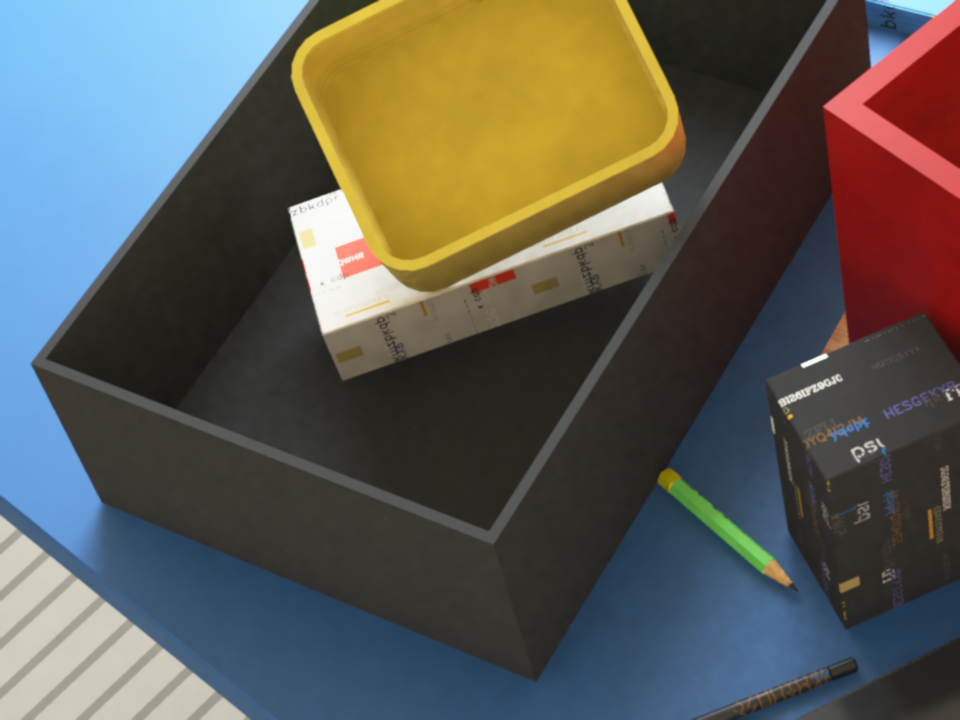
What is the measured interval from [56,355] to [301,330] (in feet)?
0.556

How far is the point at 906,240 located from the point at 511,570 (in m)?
0.229

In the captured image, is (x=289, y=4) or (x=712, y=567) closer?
(x=712, y=567)

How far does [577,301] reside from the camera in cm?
139.7

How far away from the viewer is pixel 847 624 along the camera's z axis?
1.250 metres

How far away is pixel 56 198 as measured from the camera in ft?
4.961

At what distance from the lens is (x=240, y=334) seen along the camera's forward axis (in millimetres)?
1424

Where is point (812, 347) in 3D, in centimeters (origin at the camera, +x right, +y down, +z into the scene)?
(16.9, -0.6, 135.6)

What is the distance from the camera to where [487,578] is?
120.3 cm

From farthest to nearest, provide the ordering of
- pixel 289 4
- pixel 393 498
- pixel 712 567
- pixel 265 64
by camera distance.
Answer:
pixel 289 4 > pixel 265 64 > pixel 712 567 > pixel 393 498

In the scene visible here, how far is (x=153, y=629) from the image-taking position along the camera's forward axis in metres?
1.334

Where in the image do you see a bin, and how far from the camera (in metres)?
(485, 124), 1.322 metres

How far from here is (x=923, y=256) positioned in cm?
117.3

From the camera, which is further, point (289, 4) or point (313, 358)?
point (289, 4)

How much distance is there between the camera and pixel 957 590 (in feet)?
4.121

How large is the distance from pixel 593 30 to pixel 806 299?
0.181 meters

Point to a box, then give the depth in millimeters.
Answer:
(873, 467), 1162 millimeters

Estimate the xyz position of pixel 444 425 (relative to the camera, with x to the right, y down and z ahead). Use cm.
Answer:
(-1.8, 3.3, 136.4)

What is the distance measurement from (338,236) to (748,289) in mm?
210
